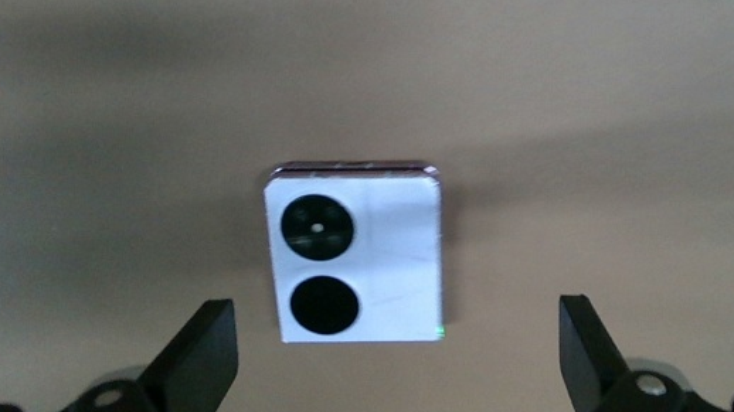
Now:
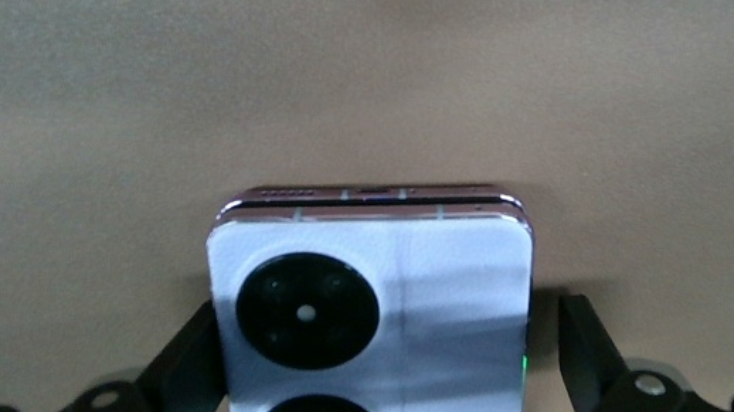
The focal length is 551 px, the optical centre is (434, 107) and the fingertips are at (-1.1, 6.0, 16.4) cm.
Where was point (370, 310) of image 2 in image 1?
[351, 226]
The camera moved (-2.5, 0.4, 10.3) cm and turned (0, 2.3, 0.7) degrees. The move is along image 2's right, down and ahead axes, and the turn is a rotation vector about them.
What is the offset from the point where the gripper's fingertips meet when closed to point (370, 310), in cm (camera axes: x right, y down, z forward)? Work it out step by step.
In image 1: (351, 226)
Lens distortion: small
Corrected for the turn = (351, 226) rotated by (0, -2.3, -0.7) degrees = (330, 228)
Parallax in y = 228 − 310 = -82 px
Pixels from centre = 228 − 107 = 121 px
Depth = (focal length × move down − pixels from centre × move ahead) ÷ parallax = (551 × 0.4 − 121 × 10.3) ÷ (-82) = (220.4 − 1246.3) ÷ (-82) = -1025.9 ÷ (-82) = 12.5 cm
Right of the camera = (x − centre x) × depth ÷ focal length = (370 − 434) × 12.5 ÷ 551 = -1.5 cm
Down from the camera = (y − centre y) × depth ÷ focal length = (310 − 107) × 12.5 ÷ 551 = 4.6 cm
From the fingertips = (right, down, depth) − fingertips = (-1.5, 4.6, 12.5) − (-1.1, 6.0, 16.4) = (-0.4, -1.4, -3.9) cm
Between the fingers? maybe
